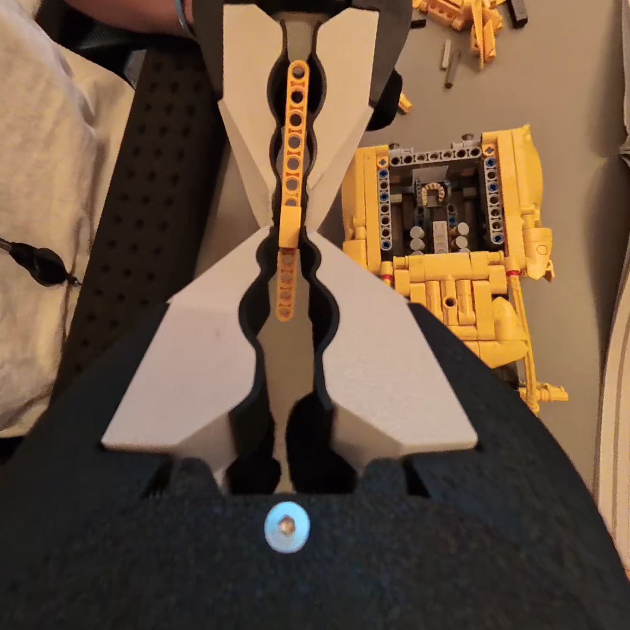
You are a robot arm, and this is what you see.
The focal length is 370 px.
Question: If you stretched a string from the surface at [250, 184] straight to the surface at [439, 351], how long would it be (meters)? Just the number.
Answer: 0.103

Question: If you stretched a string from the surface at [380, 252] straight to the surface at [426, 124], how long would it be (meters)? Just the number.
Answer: 0.125

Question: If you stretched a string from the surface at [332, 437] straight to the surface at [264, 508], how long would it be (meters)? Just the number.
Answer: 0.024

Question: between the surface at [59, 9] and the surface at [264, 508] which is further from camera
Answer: surface at [59, 9]

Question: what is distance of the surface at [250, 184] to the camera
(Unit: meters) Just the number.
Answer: 0.147

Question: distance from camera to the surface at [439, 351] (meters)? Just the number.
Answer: 0.085

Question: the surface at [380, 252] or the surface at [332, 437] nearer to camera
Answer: surface at [332, 437]

